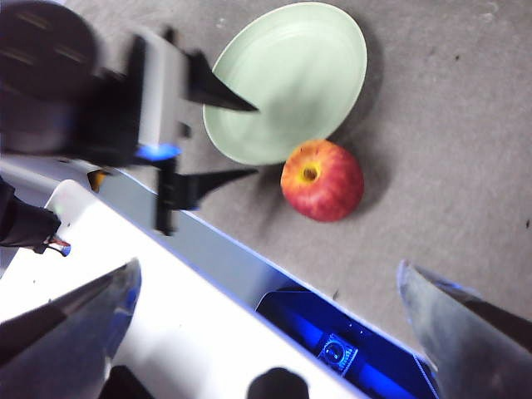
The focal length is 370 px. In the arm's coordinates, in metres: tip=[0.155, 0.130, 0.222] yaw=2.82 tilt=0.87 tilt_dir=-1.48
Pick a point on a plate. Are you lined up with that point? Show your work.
Plate: pixel (287, 79)
Spot straight below the gripper: (379, 322)
Offset right in the picture: about -0.077 m
Offset up in the picture: about 0.274 m
Picture right, in the arm's axes = (cos(yaw), sin(yaw)) = (cos(2.82), sin(2.82)) = (-0.949, 0.316)
Picture up, in the arm's axes = (-sin(yaw), cos(yaw)) = (-0.316, -0.949)
Move = offset right * picture right + offset up * picture up = -0.077 * (-0.949, 0.316) + 0.274 * (-0.316, -0.949) = (-0.014, -0.284) m
Goal = tip + move = (0.155, 0.130) + (-0.014, -0.284) = (0.141, -0.154) m
Distance to move = sqrt((-0.014)^2 + (-0.284)^2) = 0.284 m
Lined up (within 0.02 m)? 0.284 >= 0.02, so no
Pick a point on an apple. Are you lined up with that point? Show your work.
Apple: pixel (323, 179)
Spot straight below the gripper: (379, 322)
Offset right in the picture: about -0.022 m
Offset up in the picture: about 0.108 m
Picture right, in the arm's axes = (cos(yaw), sin(yaw)) = (cos(2.82), sin(2.82)) = (-0.949, 0.316)
Picture up, in the arm's axes = (-sin(yaw), cos(yaw)) = (-0.316, -0.949)
Move = offset right * picture right + offset up * picture up = -0.022 * (-0.949, 0.316) + 0.108 * (-0.316, -0.949) = (-0.013, -0.109) m
Goal = tip + move = (0.155, 0.130) + (-0.013, -0.109) = (0.142, 0.021) m
Distance to move = sqrt((-0.013)^2 + (-0.109)^2) = 0.110 m
Lined up (within 0.02 m)? 0.110 >= 0.02, so no
